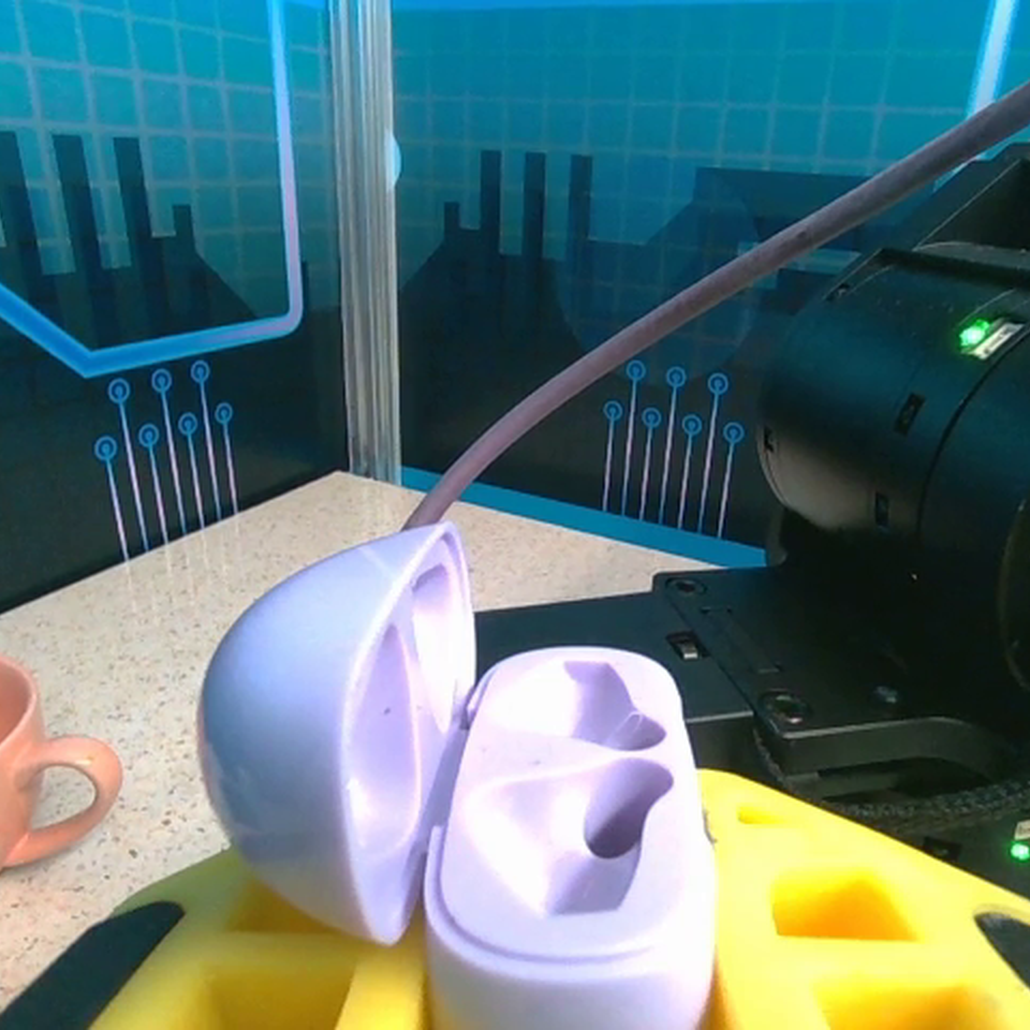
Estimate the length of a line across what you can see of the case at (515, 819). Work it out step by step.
Actual size ≈ 4.2 cm
Edges: (256, 605), (711, 981)
Size in the image = √((711 - 256)² + (981 - 605)²) = 590 px
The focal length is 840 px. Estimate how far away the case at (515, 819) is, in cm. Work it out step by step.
Distance from the camera = focal length × actual size / size in the image = 840 × 4.2 / 590 = 6.0 cm
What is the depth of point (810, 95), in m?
0.593
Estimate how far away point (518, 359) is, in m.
0.769
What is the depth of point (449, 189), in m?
0.742
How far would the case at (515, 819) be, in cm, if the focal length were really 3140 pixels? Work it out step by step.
Distance from the camera = focal length × actual size / size in the image = 3140 × 4.2 / 590 = 22.4 cm
